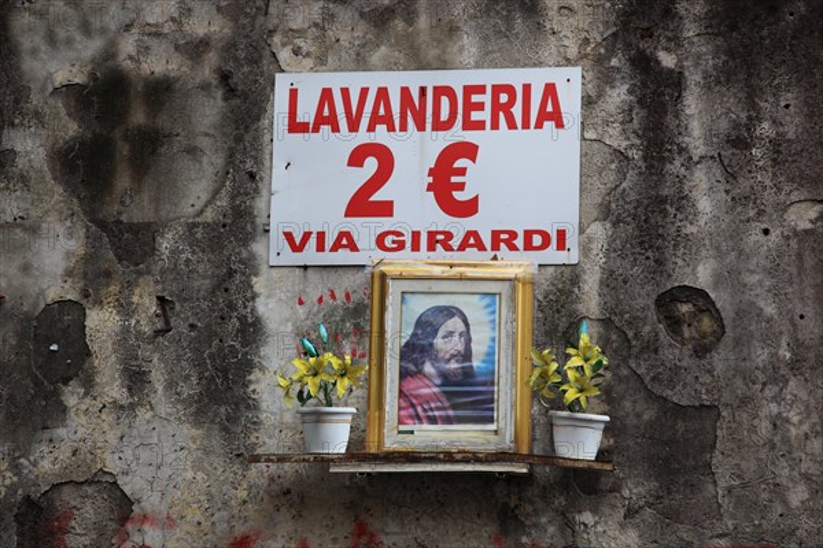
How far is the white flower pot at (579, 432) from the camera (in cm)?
507.4
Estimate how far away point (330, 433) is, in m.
5.125
